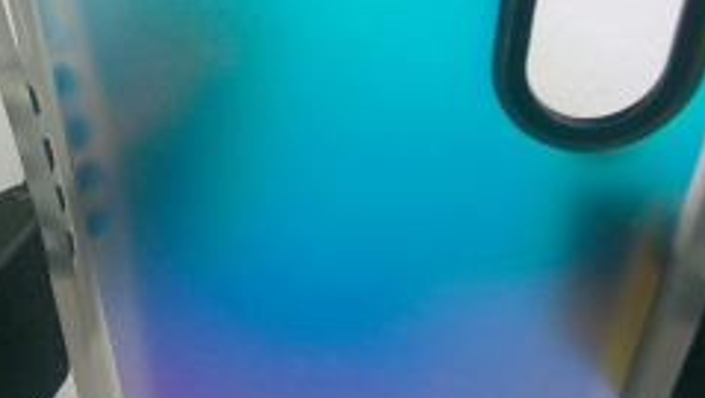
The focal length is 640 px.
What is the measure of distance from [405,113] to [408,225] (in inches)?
0.51

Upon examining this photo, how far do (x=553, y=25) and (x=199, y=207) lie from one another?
259mm

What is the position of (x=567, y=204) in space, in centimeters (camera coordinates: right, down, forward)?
(2.3, 0.1, 7.3)

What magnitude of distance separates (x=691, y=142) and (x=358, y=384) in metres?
0.047

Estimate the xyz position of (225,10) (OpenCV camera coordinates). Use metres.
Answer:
(-0.012, -0.018, 0.062)

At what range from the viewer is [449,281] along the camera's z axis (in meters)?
0.076

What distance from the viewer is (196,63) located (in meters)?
0.064

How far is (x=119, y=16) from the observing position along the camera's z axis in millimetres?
62

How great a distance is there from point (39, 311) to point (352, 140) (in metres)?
0.047

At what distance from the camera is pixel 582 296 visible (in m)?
0.078

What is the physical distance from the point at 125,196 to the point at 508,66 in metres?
0.043

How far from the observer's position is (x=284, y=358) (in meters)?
0.080

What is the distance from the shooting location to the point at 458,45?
65mm

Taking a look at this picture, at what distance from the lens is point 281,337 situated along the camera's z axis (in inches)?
3.10

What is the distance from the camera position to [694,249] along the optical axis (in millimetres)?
76

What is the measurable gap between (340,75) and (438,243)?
2.2cm

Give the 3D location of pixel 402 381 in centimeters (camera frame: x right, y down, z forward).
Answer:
(0.6, 2.4, 8.3)

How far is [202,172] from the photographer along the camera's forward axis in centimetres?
6.9
